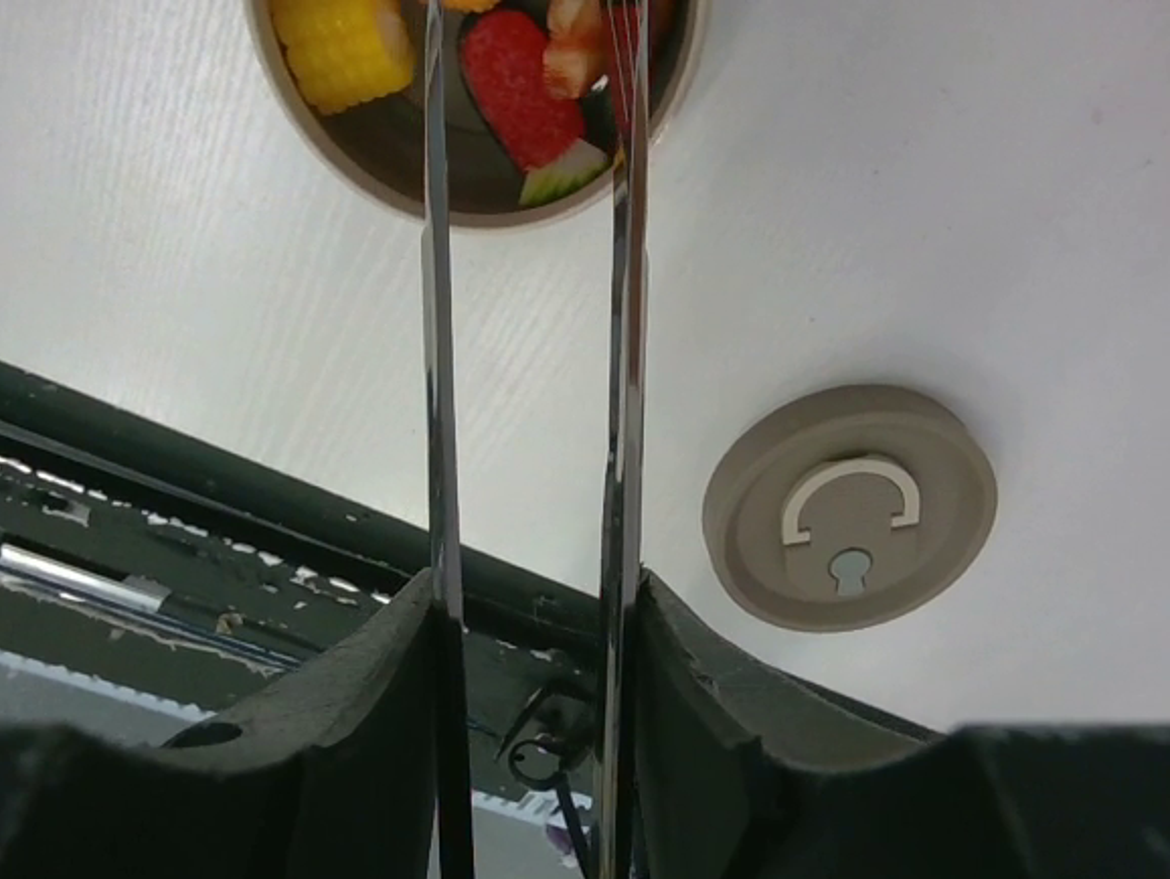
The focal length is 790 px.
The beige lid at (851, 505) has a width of 11.1 centimeters.
